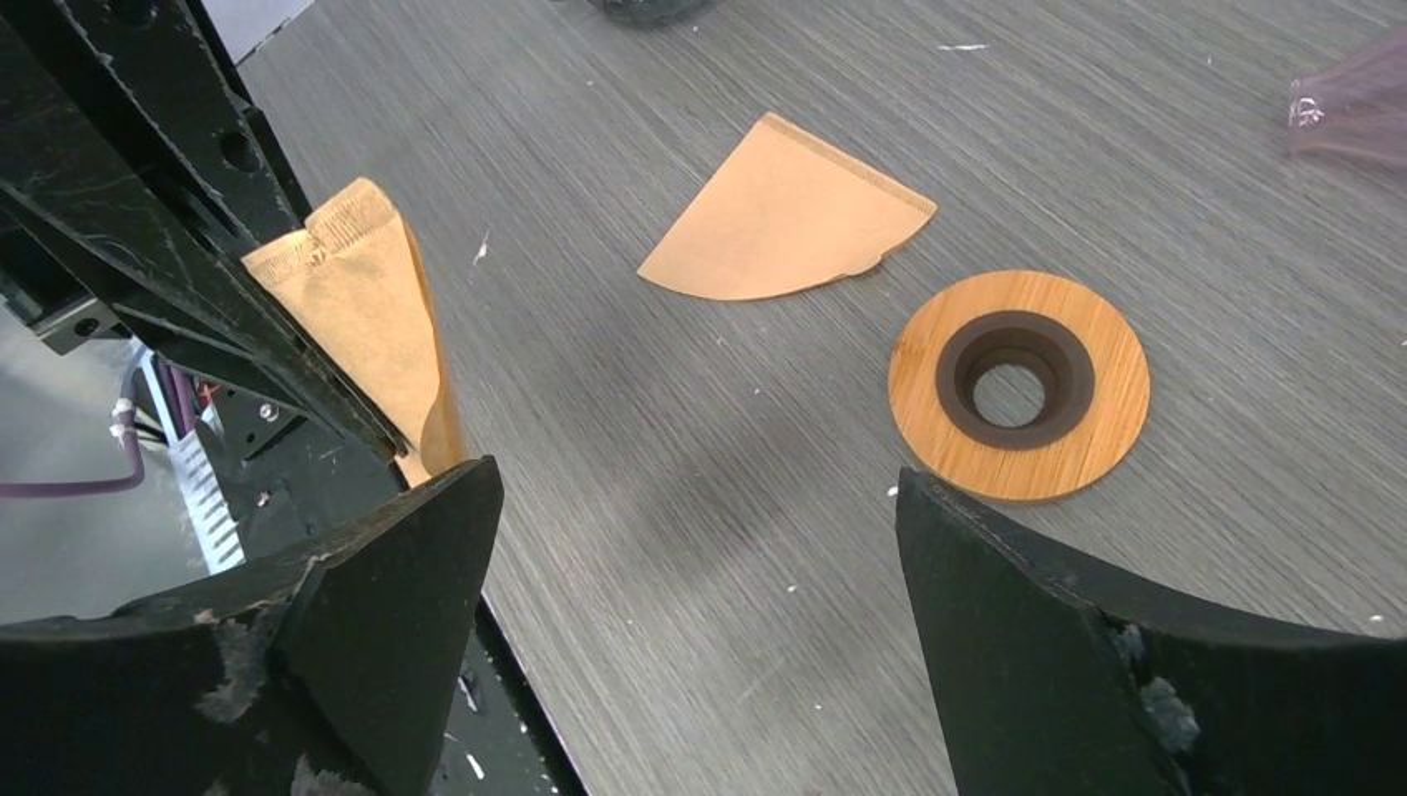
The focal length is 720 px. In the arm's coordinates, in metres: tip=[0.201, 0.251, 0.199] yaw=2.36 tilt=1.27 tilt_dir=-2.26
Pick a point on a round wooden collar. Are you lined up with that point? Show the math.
Round wooden collar: pixel (1022, 319)
Going straight down, the gripper lands at: (826, 585)
Gap right in the picture ≈ 0.093 m
Gap up in the picture ≈ 0.102 m
Picture right, in the arm's axes = (cos(yaw), sin(yaw)) = (cos(2.36), sin(2.36)) = (-0.710, 0.704)
Picture up, in the arm's axes = (-sin(yaw), cos(yaw)) = (-0.704, -0.710)
Move = gap right × picture right + gap up × picture up = 0.093 × (-0.710, 0.704) + 0.102 × (-0.704, -0.710) = (-0.138, -0.007) m
Goal = tip + move = (0.201, 0.251) + (-0.138, -0.007) = (0.063, 0.244) m
Length of the move = √((-0.138)² + (-0.007)²) = 0.138 m
Lined up (within 0.02 m)? 0.138 ≥ 0.02, so no
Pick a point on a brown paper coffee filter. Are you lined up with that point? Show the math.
Brown paper coffee filter: pixel (798, 216)
Going straight down, the gripper lands at: (826, 585)
Gap right in the picture ≈ -0.002 m
Gap up in the picture ≈ 0.187 m
Picture right, in the arm's axes = (cos(yaw), sin(yaw)) = (cos(2.36), sin(2.36)) = (-0.710, 0.704)
Picture up, in the arm's axes = (-sin(yaw), cos(yaw)) = (-0.704, -0.710)
Move = gap right × picture right + gap up × picture up = -0.002 × (-0.710, 0.704) + 0.187 × (-0.704, -0.710) = (-0.130, -0.134) m
Goal = tip + move = (0.201, 0.251) + (-0.130, -0.134) = (0.071, 0.117) m
Length of the move = √((-0.130)² + (-0.134)²) = 0.187 m
Lined up (within 0.02 m)? 0.187 ≥ 0.02, so no
